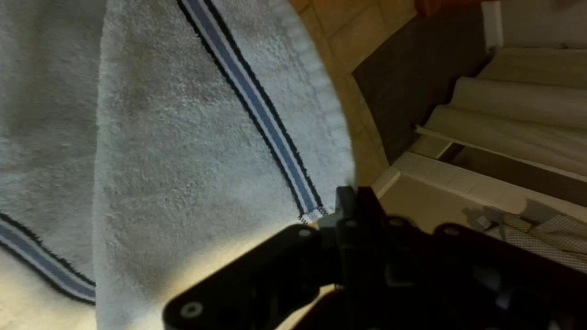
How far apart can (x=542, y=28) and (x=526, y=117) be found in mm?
543

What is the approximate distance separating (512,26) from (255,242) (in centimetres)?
213.2

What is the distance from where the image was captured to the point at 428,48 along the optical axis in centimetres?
165.9

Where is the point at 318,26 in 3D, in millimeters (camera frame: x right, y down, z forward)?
(87, -537, 1289)

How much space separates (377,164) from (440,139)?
1.219 ft

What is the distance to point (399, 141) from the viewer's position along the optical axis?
1.76m

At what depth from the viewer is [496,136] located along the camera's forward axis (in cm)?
151.6

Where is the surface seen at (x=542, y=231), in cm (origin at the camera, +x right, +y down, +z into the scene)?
(91.2, 24.0, 124.4)

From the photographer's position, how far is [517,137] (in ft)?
4.75

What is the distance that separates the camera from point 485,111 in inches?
65.28

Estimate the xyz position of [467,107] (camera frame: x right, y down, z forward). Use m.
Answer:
(0.885, -0.306, 1.735)

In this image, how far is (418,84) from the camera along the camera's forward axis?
170.0cm

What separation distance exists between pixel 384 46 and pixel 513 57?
824mm

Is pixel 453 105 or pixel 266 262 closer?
pixel 266 262

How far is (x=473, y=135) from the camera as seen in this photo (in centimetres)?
159.3

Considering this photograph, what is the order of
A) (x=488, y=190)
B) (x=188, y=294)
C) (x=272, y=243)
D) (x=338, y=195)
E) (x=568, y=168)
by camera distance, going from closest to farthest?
(x=188, y=294) < (x=272, y=243) < (x=338, y=195) < (x=568, y=168) < (x=488, y=190)

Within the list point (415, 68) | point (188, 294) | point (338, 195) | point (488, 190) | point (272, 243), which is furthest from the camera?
point (415, 68)

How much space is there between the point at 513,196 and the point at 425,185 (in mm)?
373

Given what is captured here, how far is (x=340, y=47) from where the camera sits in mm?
1375

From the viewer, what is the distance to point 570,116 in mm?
1384

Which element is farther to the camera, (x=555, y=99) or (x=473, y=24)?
(x=473, y=24)

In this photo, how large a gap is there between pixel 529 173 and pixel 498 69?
0.66 m

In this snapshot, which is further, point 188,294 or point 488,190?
point 488,190
